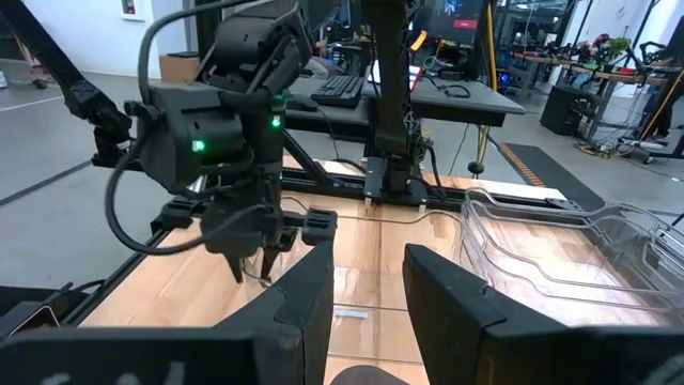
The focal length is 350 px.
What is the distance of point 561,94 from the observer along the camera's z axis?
13.106 feet

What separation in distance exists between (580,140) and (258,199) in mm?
4607

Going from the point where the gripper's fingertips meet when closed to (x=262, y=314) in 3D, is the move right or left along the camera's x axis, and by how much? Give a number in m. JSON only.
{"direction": "left", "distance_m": 0.024}

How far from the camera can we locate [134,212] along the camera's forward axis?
2103mm

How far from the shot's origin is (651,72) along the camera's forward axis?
3.34 m

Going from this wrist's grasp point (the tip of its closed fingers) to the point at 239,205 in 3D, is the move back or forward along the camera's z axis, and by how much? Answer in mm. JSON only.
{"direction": "forward", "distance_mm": 204}

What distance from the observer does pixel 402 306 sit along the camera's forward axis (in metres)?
0.45

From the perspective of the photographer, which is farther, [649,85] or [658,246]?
[649,85]

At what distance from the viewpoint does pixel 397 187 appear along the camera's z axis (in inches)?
27.15

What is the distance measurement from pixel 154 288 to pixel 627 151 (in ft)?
14.71

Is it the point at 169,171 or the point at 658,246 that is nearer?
the point at 169,171

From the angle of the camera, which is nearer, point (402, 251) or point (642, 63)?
point (402, 251)

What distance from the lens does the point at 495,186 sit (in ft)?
2.56

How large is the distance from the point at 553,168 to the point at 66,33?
6080mm

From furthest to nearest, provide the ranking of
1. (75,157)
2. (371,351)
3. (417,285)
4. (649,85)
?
(649,85)
(75,157)
(371,351)
(417,285)

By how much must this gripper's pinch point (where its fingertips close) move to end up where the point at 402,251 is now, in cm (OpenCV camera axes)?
(9.0, 7.4, 45.0)

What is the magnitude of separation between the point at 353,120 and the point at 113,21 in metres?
5.13

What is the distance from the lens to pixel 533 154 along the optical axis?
3.35 meters

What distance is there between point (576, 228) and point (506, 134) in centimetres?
371.7

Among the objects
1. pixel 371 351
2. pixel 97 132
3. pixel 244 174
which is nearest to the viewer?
pixel 244 174

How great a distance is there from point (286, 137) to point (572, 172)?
3.18m

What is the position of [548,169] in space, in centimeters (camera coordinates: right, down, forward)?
(183.2, -22.1, 301.7)

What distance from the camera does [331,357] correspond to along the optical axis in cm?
37.5

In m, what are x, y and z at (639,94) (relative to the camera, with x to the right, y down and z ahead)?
(3.016, -1.006, 3.448)

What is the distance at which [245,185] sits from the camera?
0.32 meters

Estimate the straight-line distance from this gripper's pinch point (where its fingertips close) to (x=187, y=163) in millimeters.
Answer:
202

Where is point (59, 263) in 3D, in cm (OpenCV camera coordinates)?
(-136.9, 33.6, 167.1)
